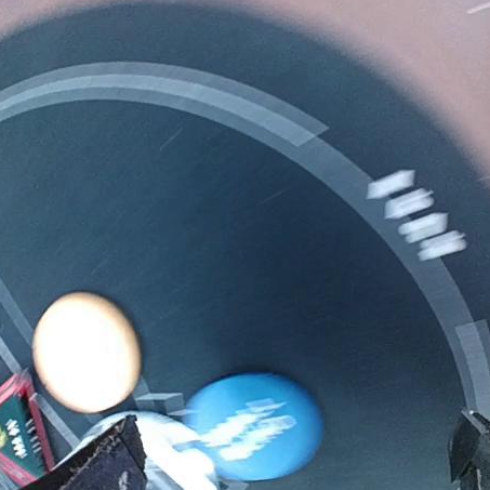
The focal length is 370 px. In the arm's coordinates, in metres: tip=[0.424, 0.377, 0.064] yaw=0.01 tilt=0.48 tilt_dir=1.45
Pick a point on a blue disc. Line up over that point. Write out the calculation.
Blue disc: at (252, 426)
Where the gripper would land: (294, 397)
Gap right in the image ≈ -0.016 m
Gap up in the image ≈ -0.013 m
Image right, in the arm's axes = (cos(yaw), sin(yaw)) = (cos(0.01), sin(0.01)) = (1.000, 0.010)
Image up, in the arm's axes = (-sin(yaw), cos(yaw)) = (-0.010, 1.000)
Move = gap right × image right + gap up × image up = -0.016 × (1.000, 0.010) + (-0.013) × (-0.010, 1.000) = (-0.016, -0.013) m
Target = tip + move = (0.424, 0.377) + (-0.016, -0.013) = (0.408, 0.364) m
Distance to move = √((-0.016)² + (-0.013)²) = 0.021 m
Lined up to begin with (within 0.02 m)? 0.021 ≥ 0.02, so no
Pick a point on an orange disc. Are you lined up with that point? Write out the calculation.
Orange disc: at (85, 351)
Where the gripper would land: (294, 397)
Gap right in the image ≈ -0.083 m
Gap up in the image ≈ 0.017 m
Image right, in the arm's axes = (cos(yaw), sin(yaw)) = (cos(0.01), sin(0.01)) = (1.000, 0.010)
Image up, in the arm's axes = (-sin(yaw), cos(yaw)) = (-0.010, 1.000)
Move = gap right × image right + gap up × image up = -0.083 × (1.000, 0.010) + 0.017 × (-0.010, 1.000) = (-0.083, 0.016) m
Target = tip + move = (0.424, 0.377) + (-0.083, 0.016) = (0.341, 0.393) m
Distance to move = √((-0.083)² + 0.016²) = 0.085 m
Lined up (within 0.02 m)? 0.085 ≥ 0.02, so no
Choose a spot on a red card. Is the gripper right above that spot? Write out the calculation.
Red card: at (3, 428)
Where the gripper would land: (294, 397)
Gap right in the image ≈ -0.139 m
Gap up in the image ≈ -0.028 m
Image right, in the arm's axes = (cos(yaw), sin(yaw)) = (cos(0.01), sin(0.01)) = (1.000, 0.010)
Image up, in the arm's axes = (-sin(yaw), cos(yaw)) = (-0.010, 1.000)
Move = gap right × image right + gap up × image up = -0.139 × (1.000, 0.010) + (-0.028) × (-0.010, 1.000) = (-0.139, -0.029) m
Target = tip + move = (0.424, 0.377) + (-0.139, -0.029) = (0.285, 0.348) m
Distance to move = √((-0.139)² + (-0.029)²) = 0.142 m
Lined up (within 0.02 m)? 0.142 ≥ 0.02, so no
